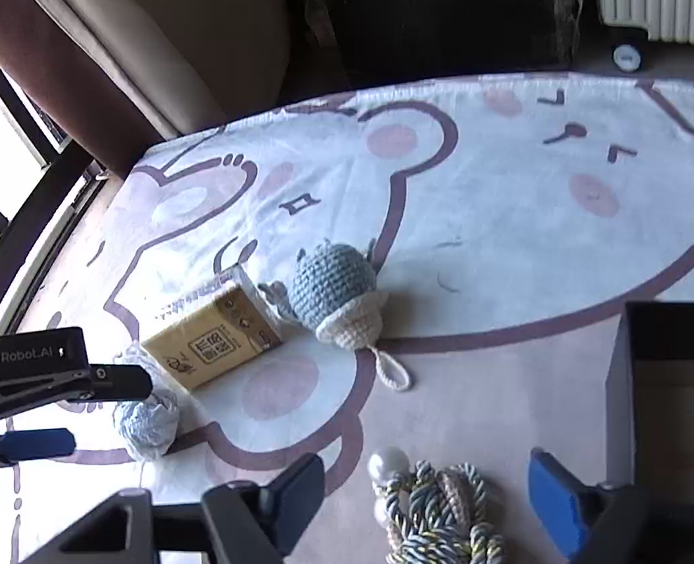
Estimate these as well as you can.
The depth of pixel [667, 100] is 0.340 m.
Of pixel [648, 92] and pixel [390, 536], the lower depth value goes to pixel [390, 536].
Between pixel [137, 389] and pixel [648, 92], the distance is 0.436 m.
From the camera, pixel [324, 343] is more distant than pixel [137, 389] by 0.052 m.
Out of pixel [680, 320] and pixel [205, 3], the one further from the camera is pixel [205, 3].
